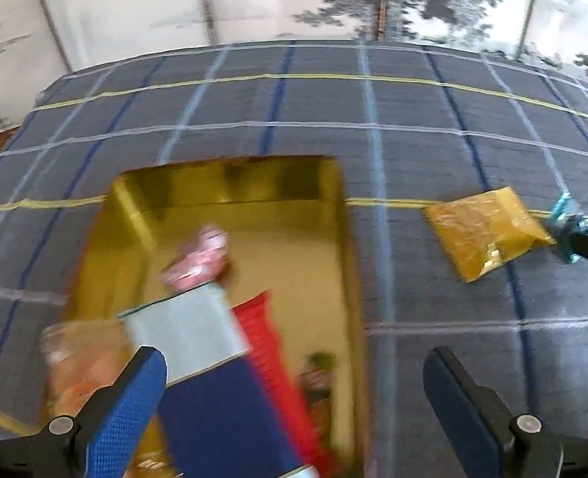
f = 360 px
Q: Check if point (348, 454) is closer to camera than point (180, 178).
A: Yes.
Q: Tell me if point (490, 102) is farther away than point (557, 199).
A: Yes.
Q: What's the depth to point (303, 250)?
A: Around 258mm.
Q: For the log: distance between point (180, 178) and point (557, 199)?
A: Around 345mm.
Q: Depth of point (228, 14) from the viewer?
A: Around 859mm.
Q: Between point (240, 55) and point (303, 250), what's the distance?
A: Around 365mm.
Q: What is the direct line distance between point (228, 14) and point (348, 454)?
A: Around 1050mm.
